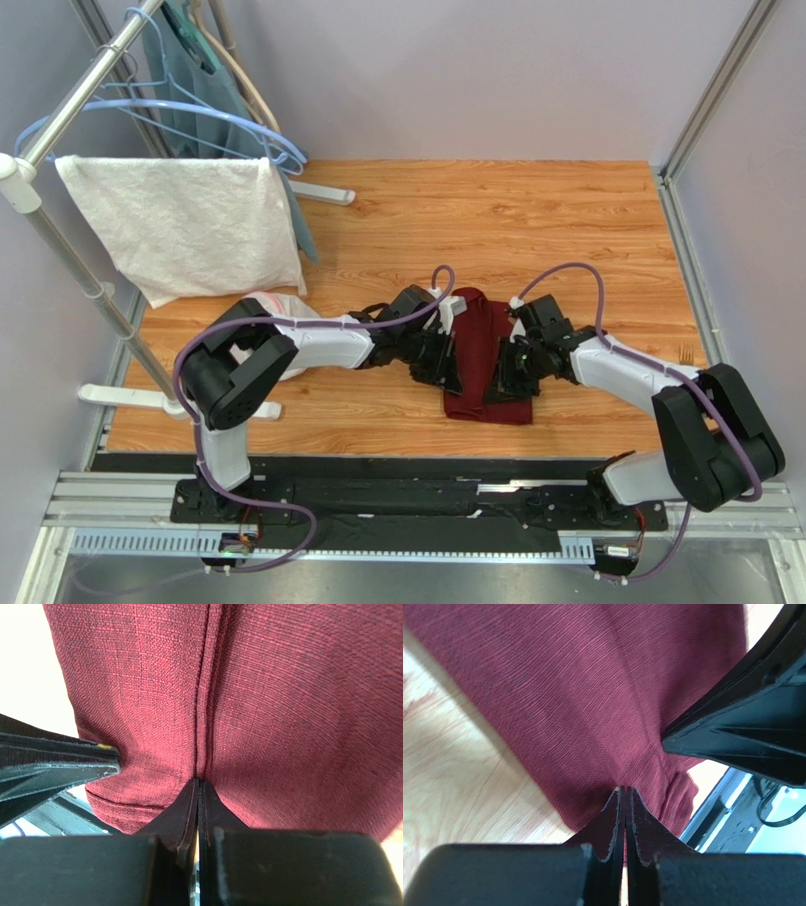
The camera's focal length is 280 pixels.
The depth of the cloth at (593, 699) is 13.8 cm.
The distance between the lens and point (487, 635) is 10.3 cm.
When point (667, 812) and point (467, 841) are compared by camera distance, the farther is point (667, 812).
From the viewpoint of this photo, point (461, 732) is 11.2 cm away.
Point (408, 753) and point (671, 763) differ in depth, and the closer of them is point (408, 753).
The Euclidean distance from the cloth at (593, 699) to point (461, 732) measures 5.9 cm.
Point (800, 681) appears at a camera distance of 9.9 cm.
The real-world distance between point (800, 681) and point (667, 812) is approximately 12.7 cm.
